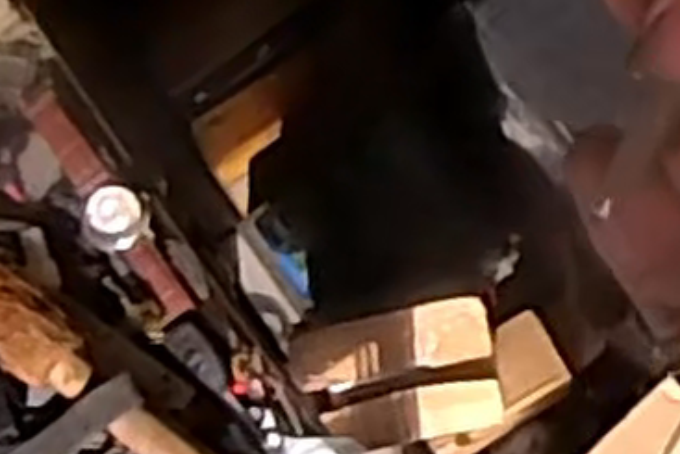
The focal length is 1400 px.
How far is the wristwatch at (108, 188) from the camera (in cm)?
79.1
